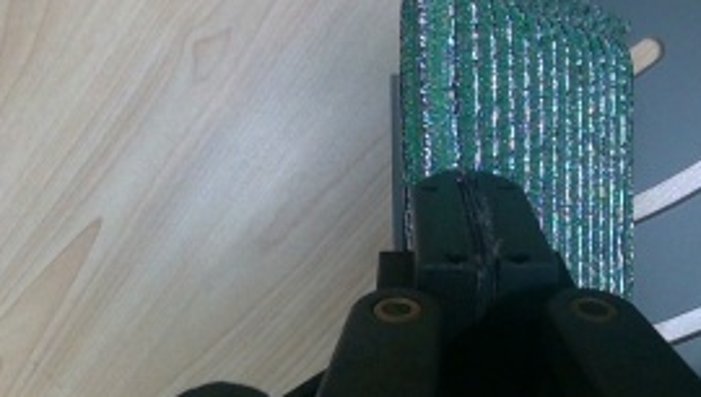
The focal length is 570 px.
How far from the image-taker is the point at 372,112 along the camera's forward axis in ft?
0.612

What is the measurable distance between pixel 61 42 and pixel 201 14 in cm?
5.6

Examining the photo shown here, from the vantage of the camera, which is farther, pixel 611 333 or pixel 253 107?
pixel 253 107

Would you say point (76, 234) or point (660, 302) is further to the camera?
point (76, 234)

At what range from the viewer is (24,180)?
22.3 centimetres

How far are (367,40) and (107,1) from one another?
0.095 m

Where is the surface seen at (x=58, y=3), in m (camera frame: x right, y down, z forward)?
(-0.104, -0.070, 0.214)

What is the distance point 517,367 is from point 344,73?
0.129m

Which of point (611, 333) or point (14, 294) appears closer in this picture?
point (611, 333)

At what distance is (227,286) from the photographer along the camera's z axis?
20.6 centimetres

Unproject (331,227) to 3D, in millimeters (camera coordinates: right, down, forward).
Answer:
(-6, 10, 194)

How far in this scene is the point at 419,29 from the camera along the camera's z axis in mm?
116

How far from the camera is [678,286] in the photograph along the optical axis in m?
0.164

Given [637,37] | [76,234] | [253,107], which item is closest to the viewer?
[637,37]

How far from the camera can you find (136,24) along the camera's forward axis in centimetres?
20.6

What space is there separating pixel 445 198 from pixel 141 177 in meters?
0.145

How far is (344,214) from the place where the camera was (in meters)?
0.192

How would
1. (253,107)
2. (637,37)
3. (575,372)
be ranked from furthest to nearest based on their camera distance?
(253,107) → (637,37) → (575,372)

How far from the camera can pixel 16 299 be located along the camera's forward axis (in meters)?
0.229

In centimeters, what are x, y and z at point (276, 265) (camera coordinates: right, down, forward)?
(-2.5, 2.4, 20.0)

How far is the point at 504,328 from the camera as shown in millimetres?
80

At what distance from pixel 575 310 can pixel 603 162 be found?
86 mm

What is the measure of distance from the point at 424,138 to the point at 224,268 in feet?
0.372
